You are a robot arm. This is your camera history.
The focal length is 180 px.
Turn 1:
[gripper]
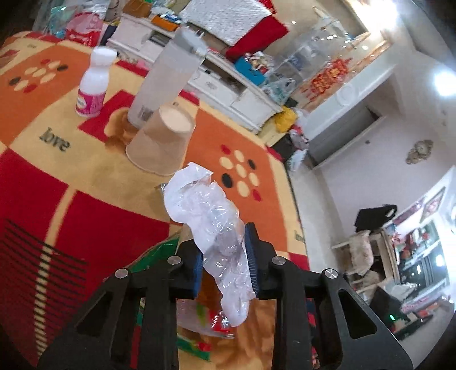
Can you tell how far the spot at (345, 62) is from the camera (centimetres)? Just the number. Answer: 130
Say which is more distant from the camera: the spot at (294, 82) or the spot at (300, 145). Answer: spot at (300, 145)
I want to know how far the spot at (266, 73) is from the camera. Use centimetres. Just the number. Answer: 140
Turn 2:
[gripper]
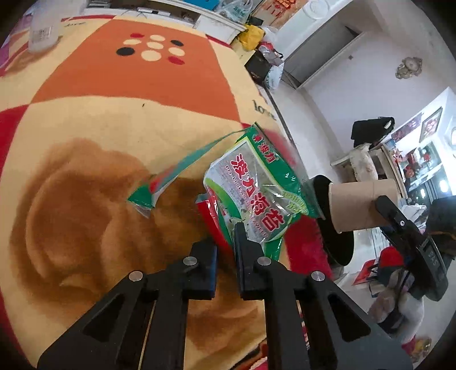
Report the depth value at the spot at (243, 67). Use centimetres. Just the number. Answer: 34
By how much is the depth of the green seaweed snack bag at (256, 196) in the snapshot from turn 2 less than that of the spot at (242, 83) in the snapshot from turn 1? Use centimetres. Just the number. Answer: 142
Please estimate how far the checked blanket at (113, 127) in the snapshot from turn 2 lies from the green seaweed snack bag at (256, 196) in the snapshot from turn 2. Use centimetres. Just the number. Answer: 13
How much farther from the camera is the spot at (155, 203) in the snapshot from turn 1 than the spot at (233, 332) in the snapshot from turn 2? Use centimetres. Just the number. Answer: 12
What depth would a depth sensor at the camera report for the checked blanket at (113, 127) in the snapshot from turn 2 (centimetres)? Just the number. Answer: 12
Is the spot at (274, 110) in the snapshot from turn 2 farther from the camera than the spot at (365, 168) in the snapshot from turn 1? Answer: no
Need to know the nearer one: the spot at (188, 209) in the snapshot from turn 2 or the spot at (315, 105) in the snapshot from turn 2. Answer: spot at (188, 209) in the snapshot from turn 2
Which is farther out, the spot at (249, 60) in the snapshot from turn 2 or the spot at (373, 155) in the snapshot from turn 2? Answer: spot at (373, 155) in the snapshot from turn 2
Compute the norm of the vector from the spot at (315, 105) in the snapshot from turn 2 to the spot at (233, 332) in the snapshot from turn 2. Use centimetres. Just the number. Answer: 330
